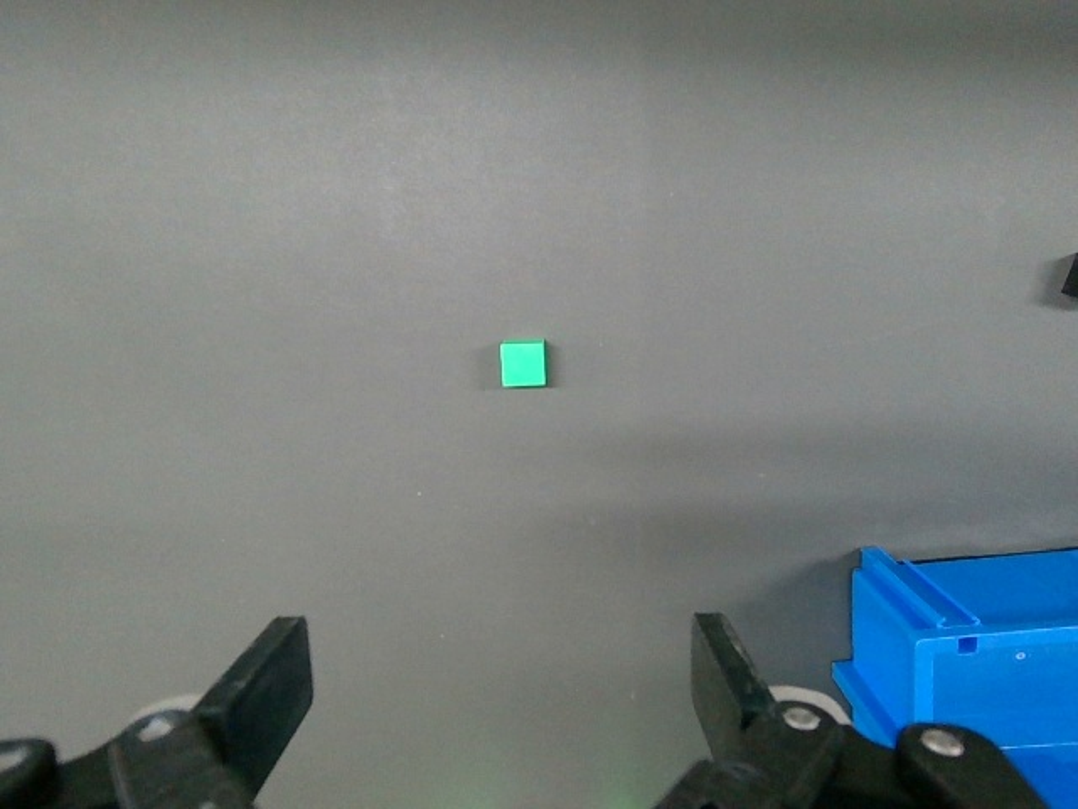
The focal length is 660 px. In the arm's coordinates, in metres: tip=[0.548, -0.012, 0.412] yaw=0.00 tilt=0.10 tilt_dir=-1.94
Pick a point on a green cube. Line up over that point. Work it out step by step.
Green cube: pixel (522, 354)
Spot straight below the gripper: (548, 398)
Gap right in the image ≈ -0.021 m
Gap up in the image ≈ 0.040 m
Image right, in the arm's axes = (cos(yaw), sin(yaw)) = (cos(0.00), sin(0.00)) = (1.000, 0.000)
Image up, in the arm's axes = (-sin(yaw), cos(yaw)) = (0.000, 1.000)
Move = gap right · image right + gap up · image up = -0.021 · (1.000, 0.000) + 0.040 · (0.000, 1.000) = (-0.021, 0.040) m
Target = tip + move = (0.548, -0.012) + (-0.021, 0.040) = (0.527, 0.028) m
Distance to move = √((-0.021)² + 0.040²) = 0.045 m
Already lined up (within 0.02 m)? 0.045 ≥ 0.02, so no
